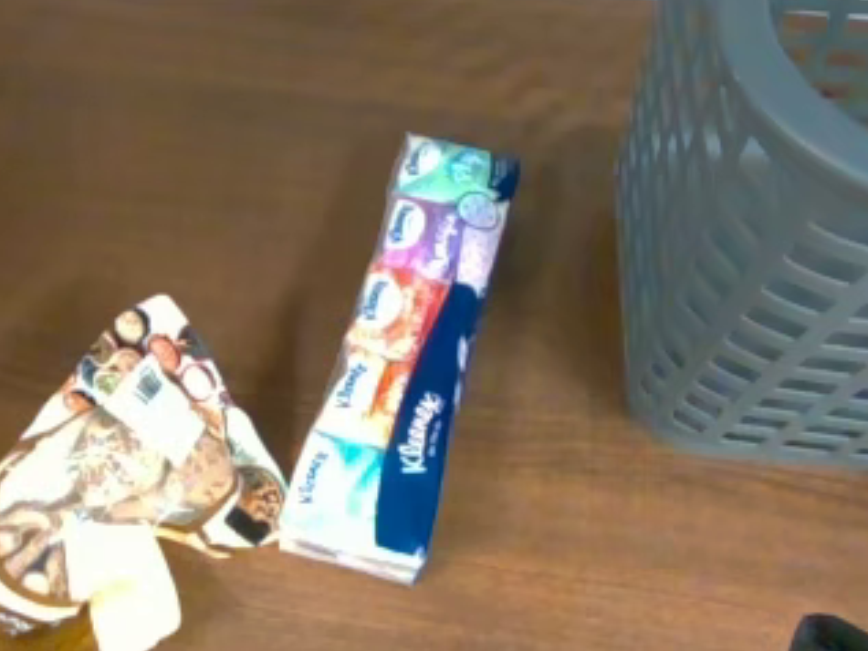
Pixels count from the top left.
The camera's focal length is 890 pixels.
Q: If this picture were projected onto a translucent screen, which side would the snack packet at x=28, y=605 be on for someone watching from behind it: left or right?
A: right
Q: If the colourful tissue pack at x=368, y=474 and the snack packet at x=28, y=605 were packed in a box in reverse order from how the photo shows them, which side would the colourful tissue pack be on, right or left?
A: left
